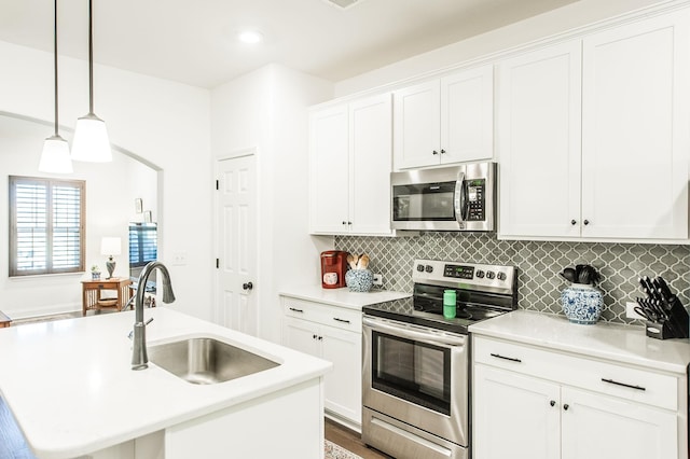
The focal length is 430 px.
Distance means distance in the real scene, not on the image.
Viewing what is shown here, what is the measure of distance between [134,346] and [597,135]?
231 centimetres

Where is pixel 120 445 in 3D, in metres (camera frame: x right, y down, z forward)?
(-0.69, 0.66, 1.32)

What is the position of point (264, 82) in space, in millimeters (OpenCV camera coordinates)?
(-651, -1193, 3488)

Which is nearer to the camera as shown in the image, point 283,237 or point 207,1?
point 207,1

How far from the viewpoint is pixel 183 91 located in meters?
3.92

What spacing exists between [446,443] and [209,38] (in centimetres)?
297

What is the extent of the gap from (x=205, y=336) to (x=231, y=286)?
1695mm

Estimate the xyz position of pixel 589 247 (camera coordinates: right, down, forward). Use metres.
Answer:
(1.39, 0.10, 2.45)

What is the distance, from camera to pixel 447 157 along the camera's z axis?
2.72m

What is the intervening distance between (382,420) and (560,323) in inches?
47.8

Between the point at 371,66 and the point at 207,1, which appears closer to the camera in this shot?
the point at 207,1

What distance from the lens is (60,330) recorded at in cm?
219

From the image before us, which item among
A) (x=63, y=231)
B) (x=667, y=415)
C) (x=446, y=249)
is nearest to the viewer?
(x=667, y=415)

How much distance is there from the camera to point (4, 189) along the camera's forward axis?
6.39 m

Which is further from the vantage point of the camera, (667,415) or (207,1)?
(207,1)

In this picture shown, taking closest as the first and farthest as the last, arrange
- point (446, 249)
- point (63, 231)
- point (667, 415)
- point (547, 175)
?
1. point (667, 415)
2. point (547, 175)
3. point (446, 249)
4. point (63, 231)

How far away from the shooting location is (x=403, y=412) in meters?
2.56

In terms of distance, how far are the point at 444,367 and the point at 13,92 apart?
135 inches

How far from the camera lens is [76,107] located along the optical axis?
3.30 m

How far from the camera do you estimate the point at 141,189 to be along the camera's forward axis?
754 centimetres

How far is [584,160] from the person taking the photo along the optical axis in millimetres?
2186

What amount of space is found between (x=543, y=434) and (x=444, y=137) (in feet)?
5.70

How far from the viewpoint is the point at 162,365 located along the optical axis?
79.6 inches
